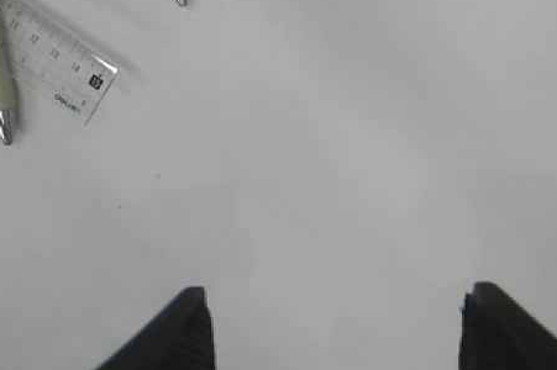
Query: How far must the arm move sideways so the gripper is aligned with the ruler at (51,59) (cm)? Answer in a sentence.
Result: The left/right gap between the gripper fingers and the ruler at (51,59) measures 11.5 centimeters left.
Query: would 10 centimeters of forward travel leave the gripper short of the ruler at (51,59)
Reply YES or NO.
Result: YES
